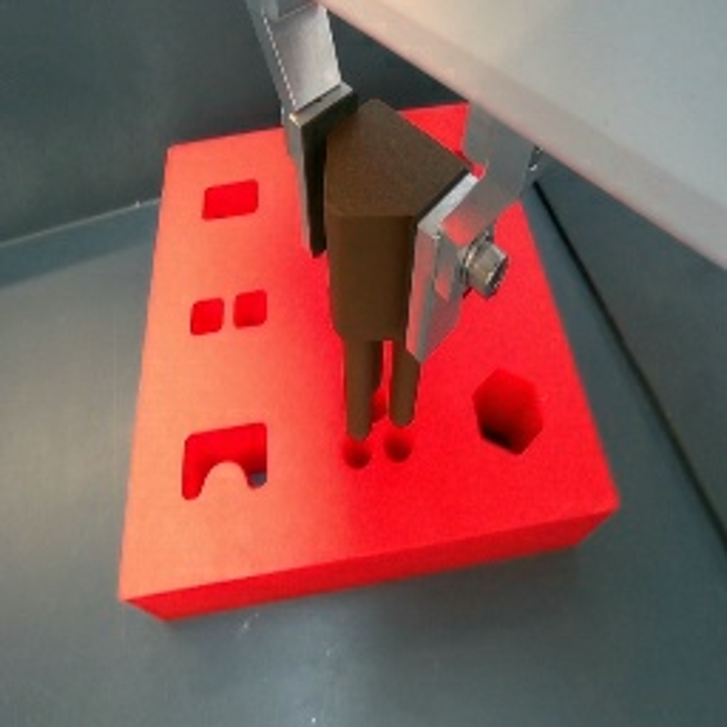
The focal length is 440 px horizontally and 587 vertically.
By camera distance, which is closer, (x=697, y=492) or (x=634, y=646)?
(x=634, y=646)

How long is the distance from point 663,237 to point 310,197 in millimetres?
248

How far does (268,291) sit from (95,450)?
0.14 metres

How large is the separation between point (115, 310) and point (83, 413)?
0.202 ft

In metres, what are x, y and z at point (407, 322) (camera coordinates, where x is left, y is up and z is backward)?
(-0.017, 0.010, -0.144)

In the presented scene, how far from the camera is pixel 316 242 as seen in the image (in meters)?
0.16

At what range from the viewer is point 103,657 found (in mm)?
229

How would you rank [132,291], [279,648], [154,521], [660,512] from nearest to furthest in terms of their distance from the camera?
[154,521]
[279,648]
[660,512]
[132,291]

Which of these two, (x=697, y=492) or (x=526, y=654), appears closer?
(x=526, y=654)

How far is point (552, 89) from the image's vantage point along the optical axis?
6.7cm

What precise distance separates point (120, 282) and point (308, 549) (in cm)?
22.7

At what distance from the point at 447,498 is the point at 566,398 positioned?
75 mm

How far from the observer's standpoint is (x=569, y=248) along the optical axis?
1.078 feet

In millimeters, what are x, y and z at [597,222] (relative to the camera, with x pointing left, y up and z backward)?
(-172, 75, -311)

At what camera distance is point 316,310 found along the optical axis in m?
0.25

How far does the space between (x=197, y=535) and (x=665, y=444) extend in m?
0.27

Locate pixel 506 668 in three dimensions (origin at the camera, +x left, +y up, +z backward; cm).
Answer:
(-7.7, -11.6, -22.2)

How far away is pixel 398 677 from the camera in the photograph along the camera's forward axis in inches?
8.74

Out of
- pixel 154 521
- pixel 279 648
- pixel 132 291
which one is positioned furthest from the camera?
pixel 132 291

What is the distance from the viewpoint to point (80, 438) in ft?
0.92

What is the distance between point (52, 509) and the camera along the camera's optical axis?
26.1 centimetres

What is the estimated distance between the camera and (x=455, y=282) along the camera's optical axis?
0.393 ft

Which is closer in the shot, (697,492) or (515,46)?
(515,46)
